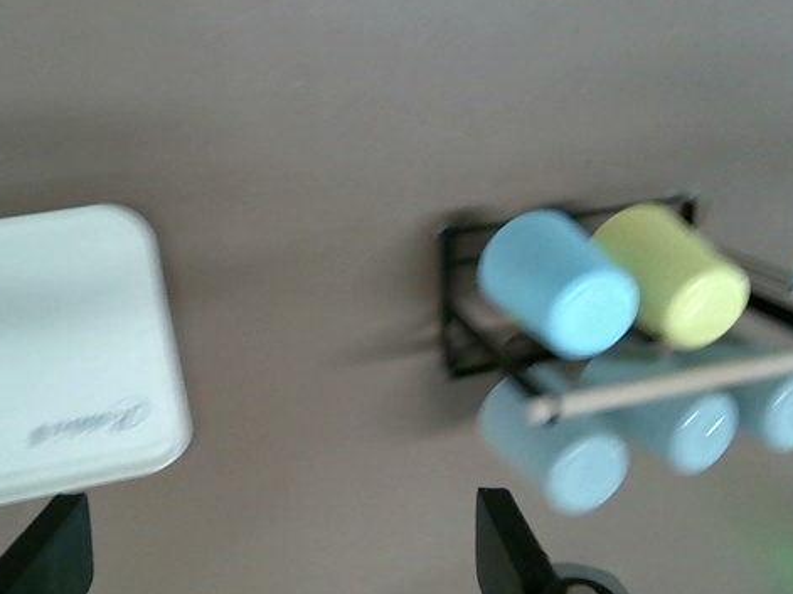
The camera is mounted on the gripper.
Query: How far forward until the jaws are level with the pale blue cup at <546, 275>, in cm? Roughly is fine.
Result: 24
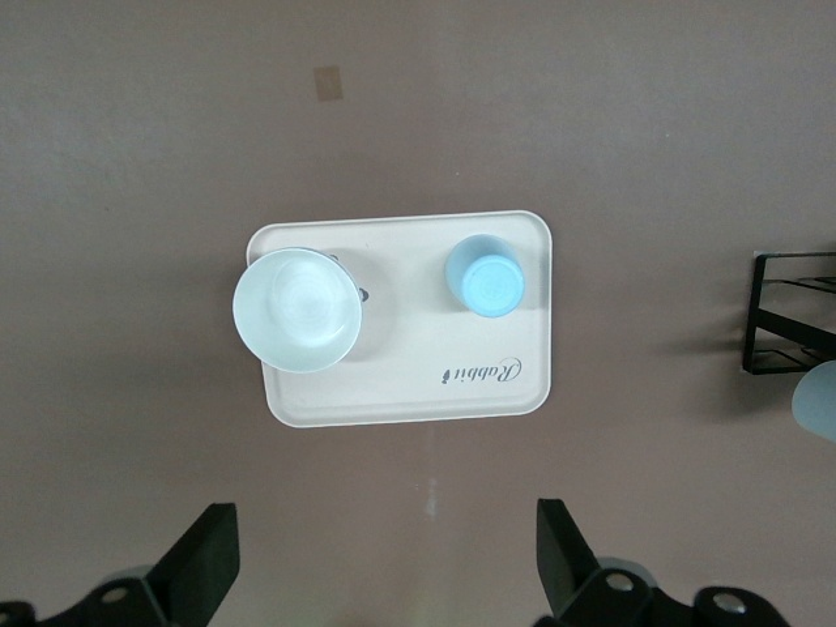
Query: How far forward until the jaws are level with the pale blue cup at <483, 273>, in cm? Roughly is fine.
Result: 28
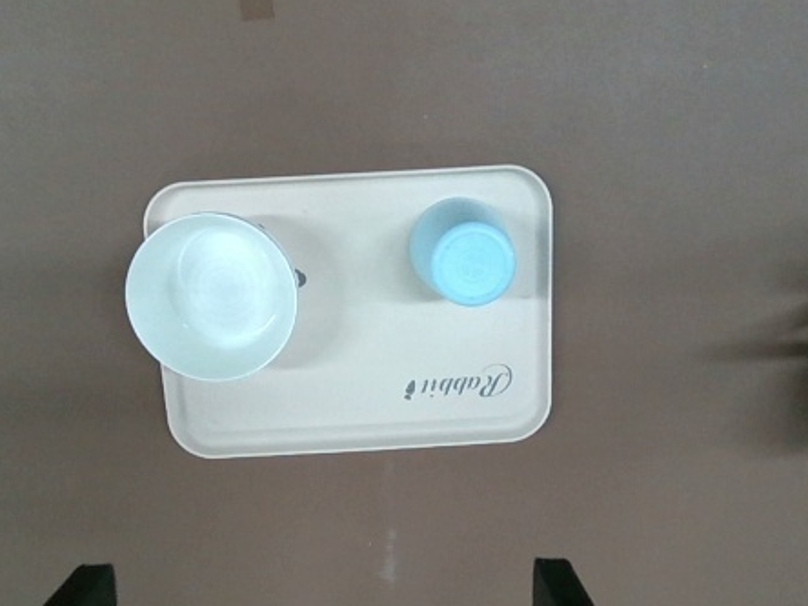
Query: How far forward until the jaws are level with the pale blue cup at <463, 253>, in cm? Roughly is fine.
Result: 30
